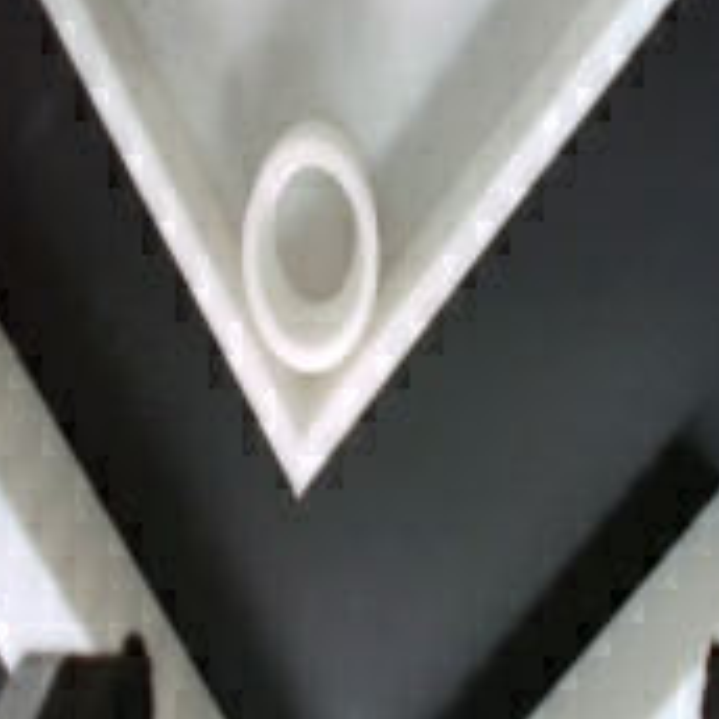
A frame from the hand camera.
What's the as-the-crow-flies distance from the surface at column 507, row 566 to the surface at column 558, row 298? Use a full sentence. A string stretched from the surface at column 507, row 566 to the surface at column 558, row 298 would measure 4.9 cm.
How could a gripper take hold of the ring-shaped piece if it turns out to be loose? Pinch its rim gently from above.
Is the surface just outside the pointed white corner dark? Yes, it is dark.
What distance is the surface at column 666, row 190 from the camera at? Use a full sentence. The camera is separated from the surface at column 666, row 190 by 18.2 cm.
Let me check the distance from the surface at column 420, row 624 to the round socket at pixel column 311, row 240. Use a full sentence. The actual distance between the surface at column 420, row 624 and the round socket at pixel column 311, row 240 is close to 7.6 cm.
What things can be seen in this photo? A white ring-shaped piece inside the corner of a white tray-like part, a dark surface, pale edges, and dark gripper tips.
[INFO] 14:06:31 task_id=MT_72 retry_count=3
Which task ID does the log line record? MT_72
